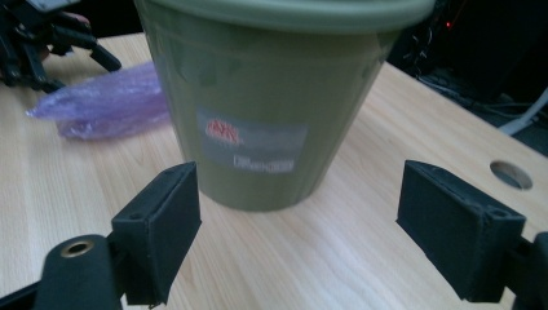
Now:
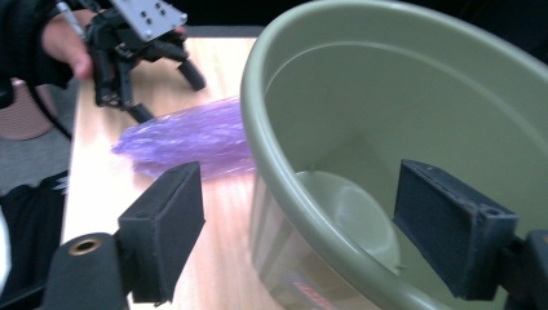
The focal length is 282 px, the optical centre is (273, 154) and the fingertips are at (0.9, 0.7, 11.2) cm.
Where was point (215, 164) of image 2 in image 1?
[140, 115]
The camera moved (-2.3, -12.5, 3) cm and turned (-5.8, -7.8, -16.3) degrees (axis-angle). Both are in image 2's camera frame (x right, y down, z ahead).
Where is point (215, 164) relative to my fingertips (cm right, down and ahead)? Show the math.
Match in image 1: (140, 115)
Lens distortion: small
Corrected for the turn = (140, 115) rotated by (5.8, 7.8, 16.3) degrees = (201, 59)
Shift in y = 59 - 164 = -105 px
Pixels from centre = 59 - 154 = -95 px
Depth = (focal length * move down - pixels from centre * move ahead) / shift = (282 * (-12.5) - (-95) * 3) / (-105) = (-3525 - (-285)) / (-105) = -3240 / (-105) = 30.9 cm
Right of the camera = (x - centre x) * depth / focal length = (215 - 273) * 30.9 / 282 = -6.4 cm
Down from the camera = (y - centre y) * depth / focal length = (164 - 154) * 30.9 / 282 = 1.1 cm
Offset = (right, down, depth) - fingertips = (-6.4, 1.1, 30.9) - (0.9, 0.7, 11.2) = (-7.3, 0.4, 19.7) cm
Would closing now pinch that exact spot? no
